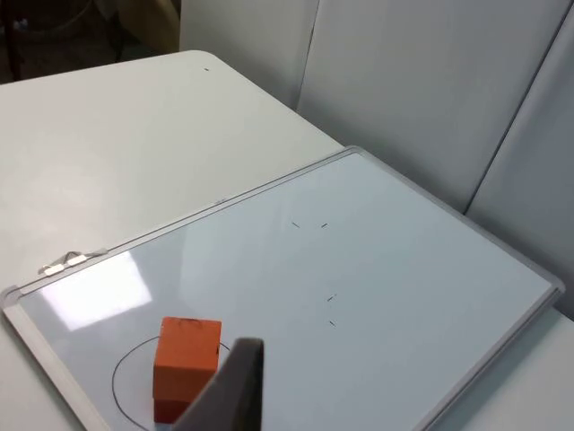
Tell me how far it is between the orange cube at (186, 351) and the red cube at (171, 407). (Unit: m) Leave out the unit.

0.067

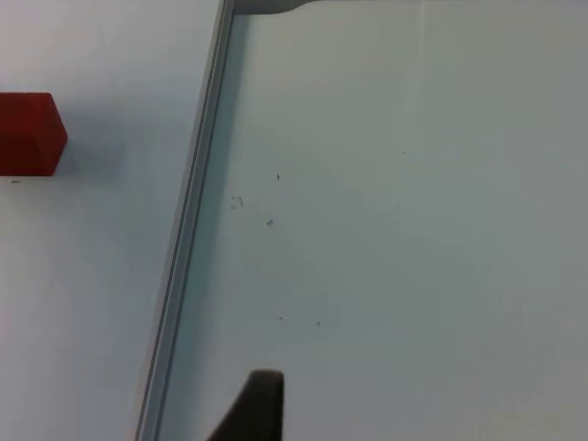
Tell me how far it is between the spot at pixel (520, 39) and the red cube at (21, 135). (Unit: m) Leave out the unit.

0.493

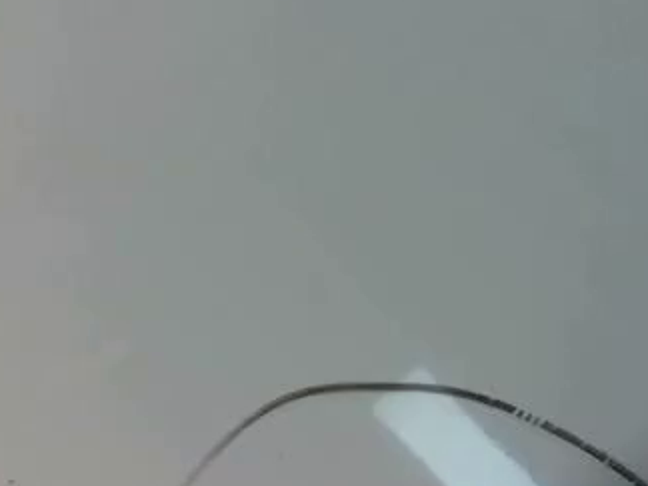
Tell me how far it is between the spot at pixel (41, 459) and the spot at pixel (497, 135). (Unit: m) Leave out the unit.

0.106

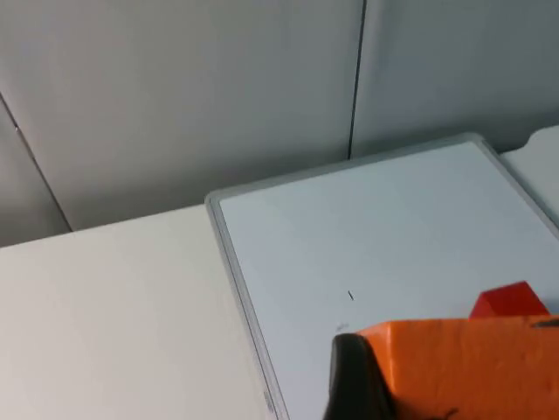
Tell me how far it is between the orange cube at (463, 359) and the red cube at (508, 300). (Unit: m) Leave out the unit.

0.450

